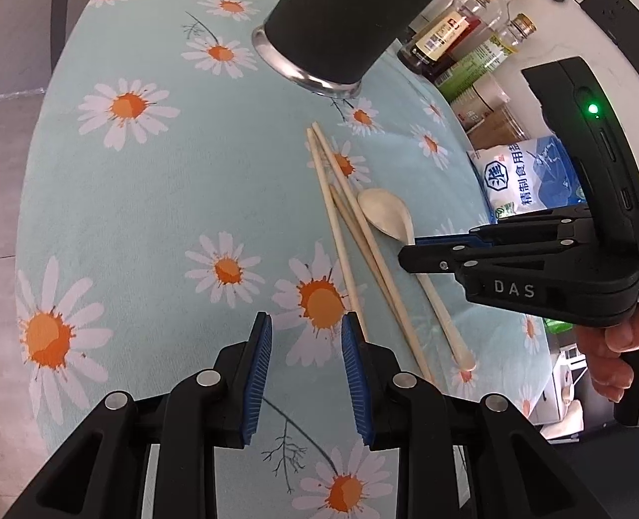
Question: What's the length of the vector from the spot at pixel column 274, row 393 to the daisy-print blue tablecloth seen at column 147, row 191?
(A) 4 cm (B) 11 cm (C) 7 cm
Answer: B

Question: The spot at pixel column 374, row 178 or the daisy-print blue tablecloth seen at column 147, row 191, which one's closer?
(A) the daisy-print blue tablecloth seen at column 147, row 191 (B) the spot at pixel column 374, row 178
Answer: A

Question: What's the z-distance of the spot at pixel column 426, row 150 from the camera?
(A) 17 cm (B) 29 cm
Answer: B

